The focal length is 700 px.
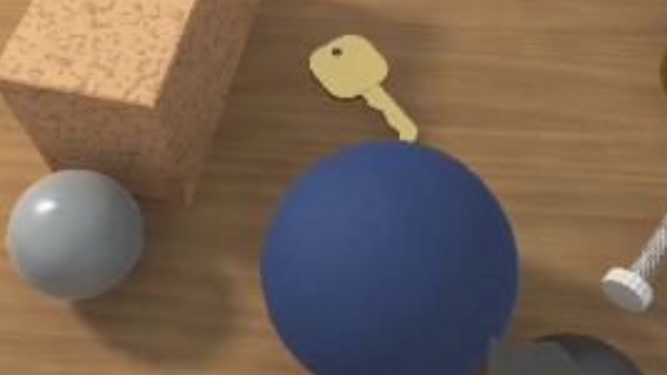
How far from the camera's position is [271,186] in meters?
0.249

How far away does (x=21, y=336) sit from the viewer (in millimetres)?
222

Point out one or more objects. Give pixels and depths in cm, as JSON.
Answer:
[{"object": "ball", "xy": [76, 233], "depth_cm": 19.8}, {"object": "key", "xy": [358, 78], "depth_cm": 26.8}, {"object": "box", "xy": [141, 21], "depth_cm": 20.3}, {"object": "bolt", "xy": [630, 283], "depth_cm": 22.0}]

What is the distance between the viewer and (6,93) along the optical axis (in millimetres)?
200

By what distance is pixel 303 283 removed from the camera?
0.171m

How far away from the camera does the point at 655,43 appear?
0.927 ft

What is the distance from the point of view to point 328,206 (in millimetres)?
172
